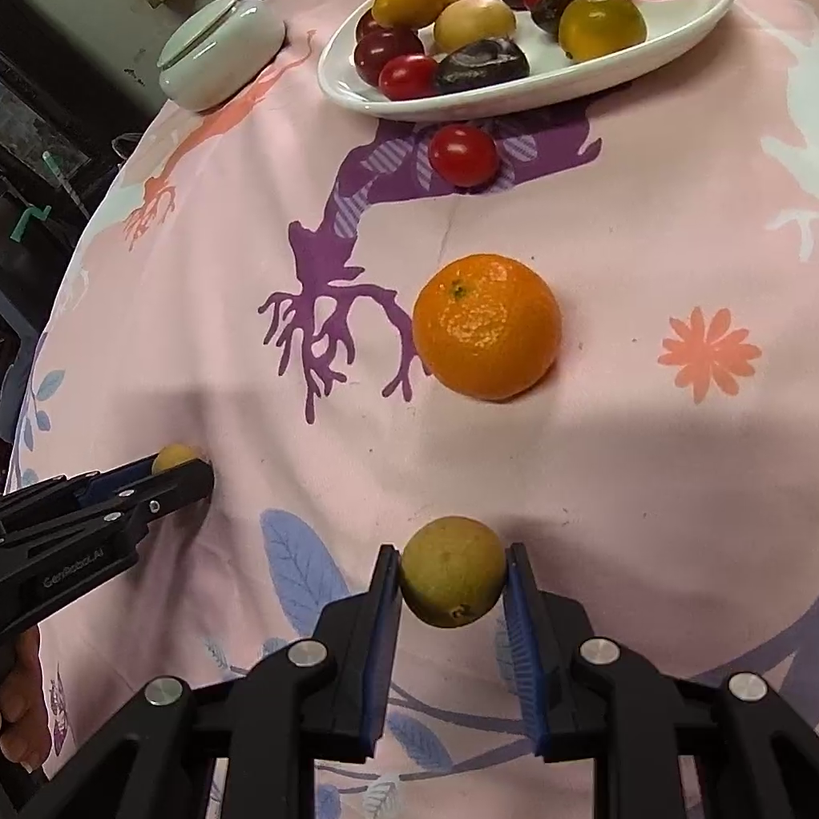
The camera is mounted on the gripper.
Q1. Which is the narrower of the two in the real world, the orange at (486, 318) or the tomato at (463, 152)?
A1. tomato

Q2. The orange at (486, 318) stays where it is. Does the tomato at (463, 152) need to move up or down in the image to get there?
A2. down

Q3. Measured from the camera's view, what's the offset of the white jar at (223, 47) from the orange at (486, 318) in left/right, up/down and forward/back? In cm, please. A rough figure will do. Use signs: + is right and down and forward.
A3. (-22, -32, 17)

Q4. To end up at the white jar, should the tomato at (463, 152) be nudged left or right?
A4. left

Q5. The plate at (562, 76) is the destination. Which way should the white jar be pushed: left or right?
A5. right

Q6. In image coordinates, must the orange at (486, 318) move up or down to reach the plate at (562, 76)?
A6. up

